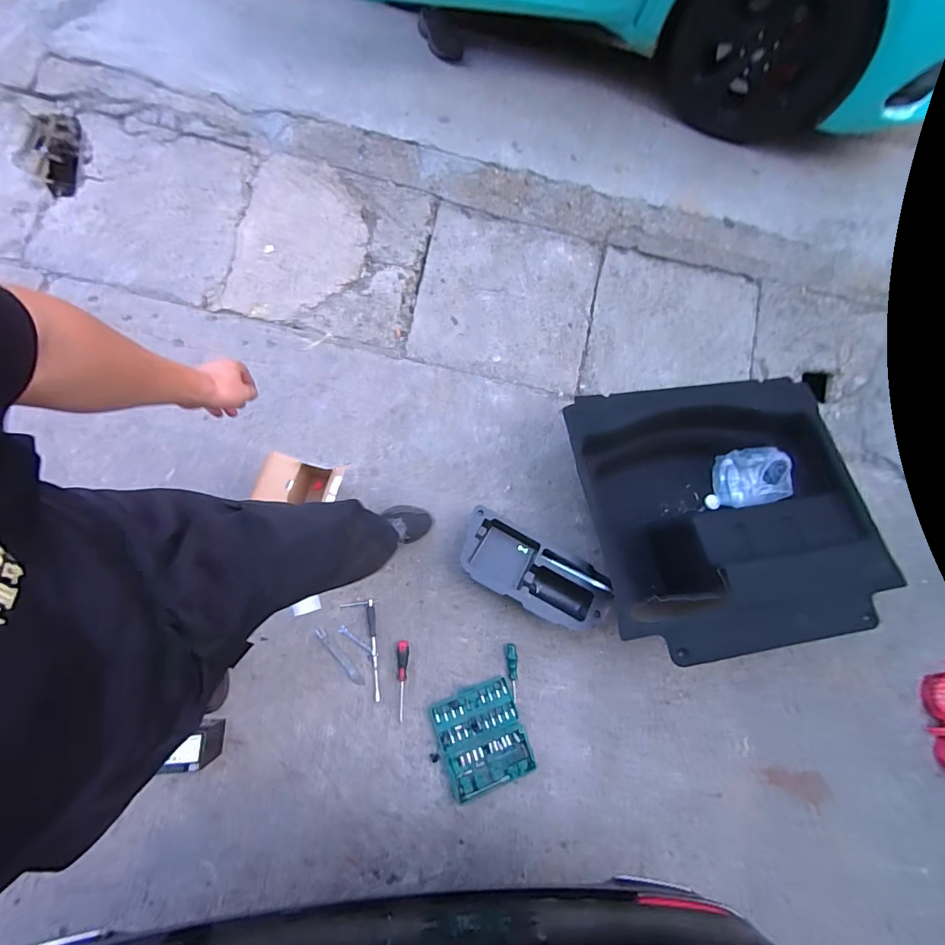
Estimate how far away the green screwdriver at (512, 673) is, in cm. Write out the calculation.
Opposite edges: (510, 643), (516, 703)
Actual size parallel to the image plane ≈ 17.6 cm
Size in the image = √((516 - 510)² + (703 - 643)²) = 60 px
Focal length ≈ 440 px
Depth = focal length · actual size / size in the image = 440 · 17.6 / 60 = 129.1 cm
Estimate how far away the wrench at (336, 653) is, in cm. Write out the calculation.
Opposite edges: (316, 628), (362, 685)
Actual size parallel to the image plane ≈ 20.9 cm
Size in the image = √((362 - 316)² + (685 - 628)²) = 73 px
Depth = focal length · actual size / size in the image = 440 · 20.9 / 73 = 126.0 cm
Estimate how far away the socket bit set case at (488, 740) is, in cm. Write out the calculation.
Opposite edges: (463, 687), (496, 787)
Actual size parallel to the image plane ≈ 29.0 cm
Size in the image = √((496 - 463)² + (787 - 687)²) = 105 px
Depth = focal length · actual size / size in the image = 440 · 29.0 / 105 = 121.5 cm
